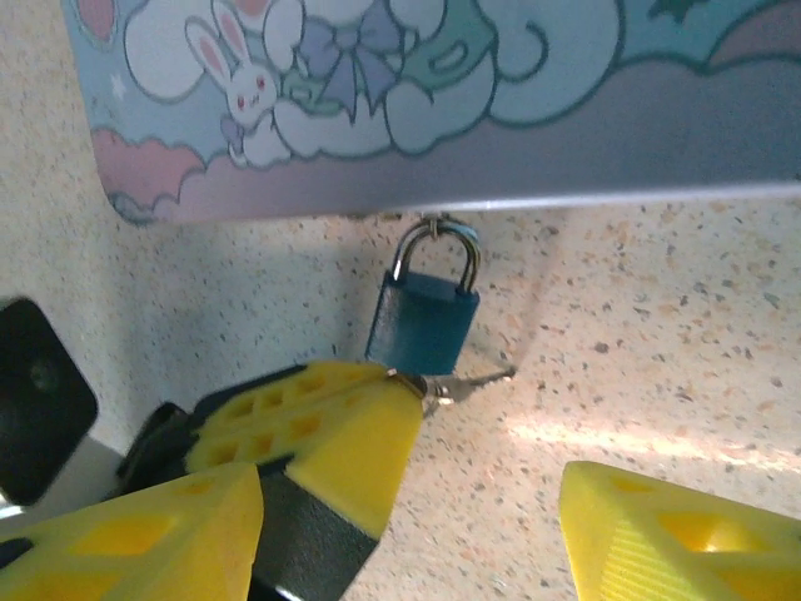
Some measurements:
Robot, how far forward along the tool axis is the padlock at (422,323) from your fingertips, in centimeters?
Approximately 4.0 centimeters

Point the gripper at the padlock at (422,323): going by the camera picture, up or down?
Up

how far sideways is the padlock at (422,323) from the tool tip
Use centimeters.
Right 0.3 centimeters

